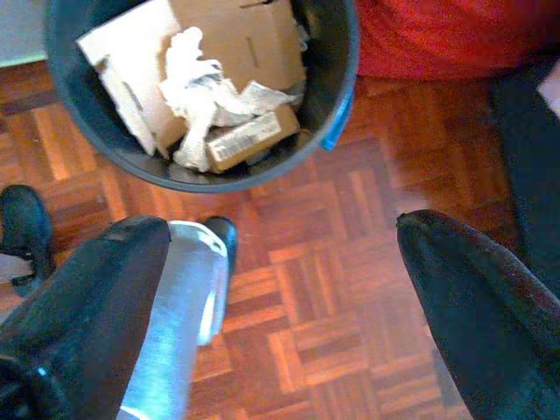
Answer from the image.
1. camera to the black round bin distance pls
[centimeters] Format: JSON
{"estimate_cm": 38.0}
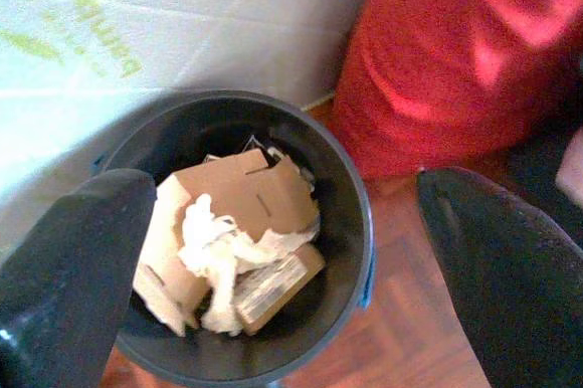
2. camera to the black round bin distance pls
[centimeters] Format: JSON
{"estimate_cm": 48.6}
